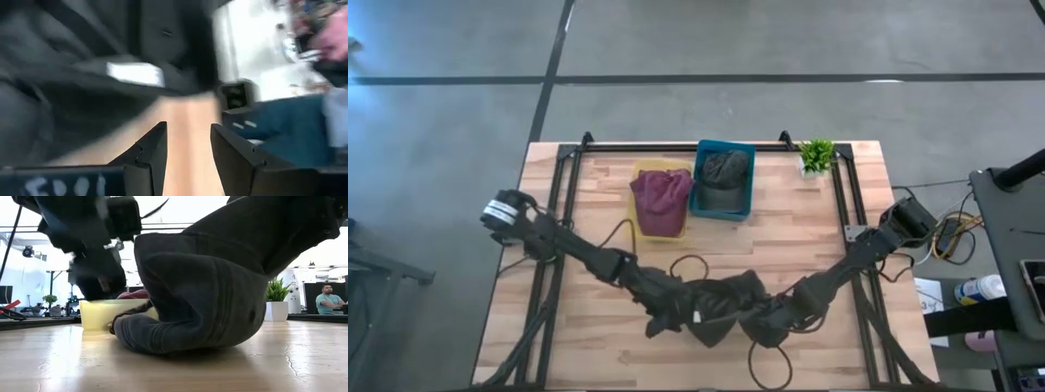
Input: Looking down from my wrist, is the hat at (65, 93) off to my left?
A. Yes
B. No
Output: A.
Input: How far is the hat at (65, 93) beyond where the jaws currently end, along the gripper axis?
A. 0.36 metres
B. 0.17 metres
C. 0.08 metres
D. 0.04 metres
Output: D.
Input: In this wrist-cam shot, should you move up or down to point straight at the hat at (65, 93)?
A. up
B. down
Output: A.
